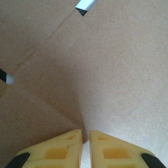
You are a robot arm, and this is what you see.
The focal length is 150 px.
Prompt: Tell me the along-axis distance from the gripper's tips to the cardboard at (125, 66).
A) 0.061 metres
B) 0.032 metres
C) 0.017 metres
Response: B)

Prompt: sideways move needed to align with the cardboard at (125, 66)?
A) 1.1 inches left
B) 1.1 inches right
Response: B)

